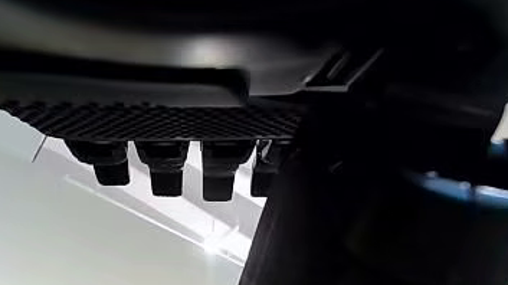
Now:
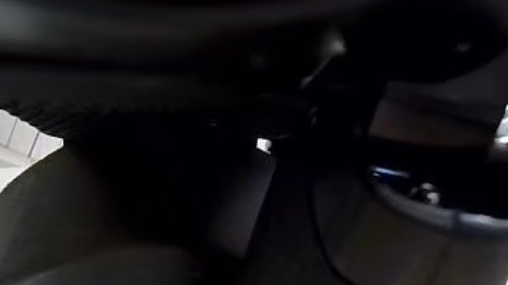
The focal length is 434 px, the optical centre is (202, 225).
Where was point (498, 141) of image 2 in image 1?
on the gripper
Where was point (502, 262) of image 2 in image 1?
on the gripper
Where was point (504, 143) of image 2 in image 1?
on the gripper
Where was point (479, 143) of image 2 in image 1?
on the gripper
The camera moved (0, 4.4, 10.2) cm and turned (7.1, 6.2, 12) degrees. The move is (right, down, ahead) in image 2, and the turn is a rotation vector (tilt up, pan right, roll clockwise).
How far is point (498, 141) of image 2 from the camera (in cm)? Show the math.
Same point in image 1: it moves with the camera, so can't triangulate
Depth ~ 7.5 cm
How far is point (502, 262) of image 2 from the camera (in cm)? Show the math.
Same point in image 1: it moves with the camera, so can't triangulate
Depth ~ 6.7 cm
